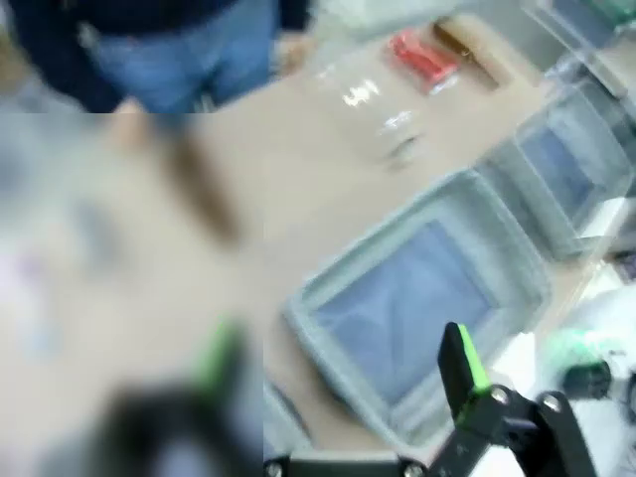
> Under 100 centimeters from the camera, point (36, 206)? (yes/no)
Yes.
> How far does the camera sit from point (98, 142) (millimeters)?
About 493 millimeters.
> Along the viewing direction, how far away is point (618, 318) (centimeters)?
About 53.5 centimeters.
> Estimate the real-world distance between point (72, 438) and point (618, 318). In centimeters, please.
About 95.0 centimeters.
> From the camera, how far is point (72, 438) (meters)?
About 0.337 meters.
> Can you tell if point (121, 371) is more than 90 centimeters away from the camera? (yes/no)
No.
